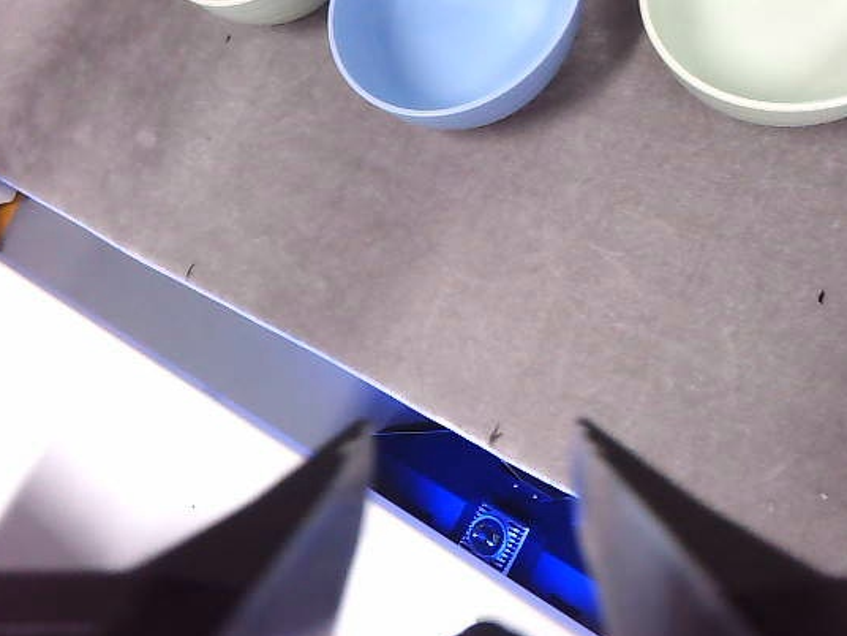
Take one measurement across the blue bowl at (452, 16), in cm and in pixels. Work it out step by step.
Real size ≈ 13.1 cm
Opposite edges: (329, 25), (577, 25)
Size in the image = 577 - 329 = 248 px
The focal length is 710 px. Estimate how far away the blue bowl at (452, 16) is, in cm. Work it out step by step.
Distance = focal length * real size / size in the image = 710 * 13.1 / 248 = 37.5 cm
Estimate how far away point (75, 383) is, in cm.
43.8
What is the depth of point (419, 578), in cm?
33.9
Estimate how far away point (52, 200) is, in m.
0.483
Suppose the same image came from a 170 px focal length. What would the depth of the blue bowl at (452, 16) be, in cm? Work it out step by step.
Distance = focal length * real size / size in the image = 170 * 13.1 / 248 = 9.0 cm
